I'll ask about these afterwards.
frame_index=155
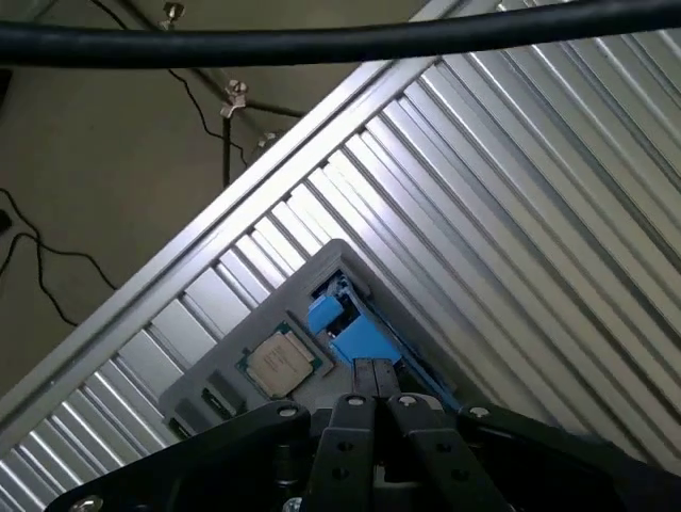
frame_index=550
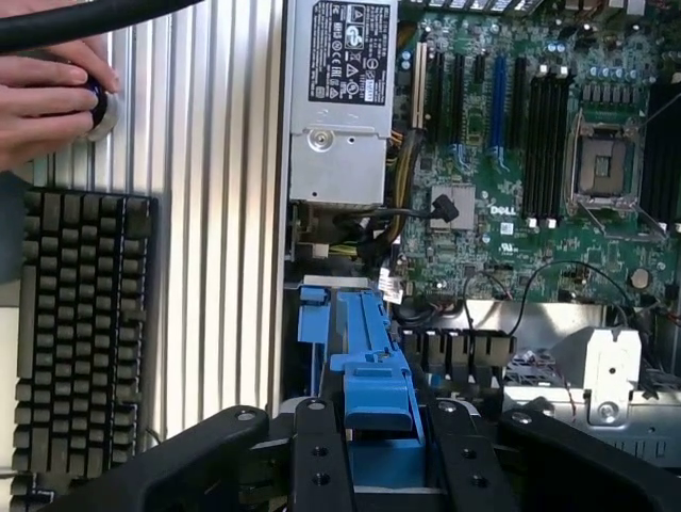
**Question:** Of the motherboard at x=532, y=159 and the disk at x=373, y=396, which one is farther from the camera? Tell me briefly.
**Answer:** I think the motherboard.

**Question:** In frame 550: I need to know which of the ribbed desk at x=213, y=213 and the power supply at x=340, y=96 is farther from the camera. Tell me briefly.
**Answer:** The ribbed desk is more distant.

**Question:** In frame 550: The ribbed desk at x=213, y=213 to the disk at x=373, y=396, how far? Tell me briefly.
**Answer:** Somewhere around 0.4 meters.

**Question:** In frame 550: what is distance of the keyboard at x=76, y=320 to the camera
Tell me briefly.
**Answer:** Looks like 0.4 meters.

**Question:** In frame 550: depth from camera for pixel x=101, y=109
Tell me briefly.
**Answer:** Around 0.4 meters.

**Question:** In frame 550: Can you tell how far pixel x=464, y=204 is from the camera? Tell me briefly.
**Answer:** Around 0.4 meters.

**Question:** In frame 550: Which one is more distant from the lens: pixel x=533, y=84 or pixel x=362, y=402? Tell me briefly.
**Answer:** Pixel x=533, y=84.

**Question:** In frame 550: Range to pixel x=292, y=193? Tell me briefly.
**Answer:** Roughly 0.3 meters from the viewpoint.

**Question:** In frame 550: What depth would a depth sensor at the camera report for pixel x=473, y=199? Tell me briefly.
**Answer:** Estimated at 0.4 meters.

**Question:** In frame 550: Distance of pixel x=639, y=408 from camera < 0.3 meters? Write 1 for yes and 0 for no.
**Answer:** 0

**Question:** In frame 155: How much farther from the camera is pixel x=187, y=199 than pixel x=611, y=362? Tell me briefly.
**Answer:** Around 0.9 meters deeper.

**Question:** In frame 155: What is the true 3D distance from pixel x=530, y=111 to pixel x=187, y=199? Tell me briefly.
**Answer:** About 1.1 meters.

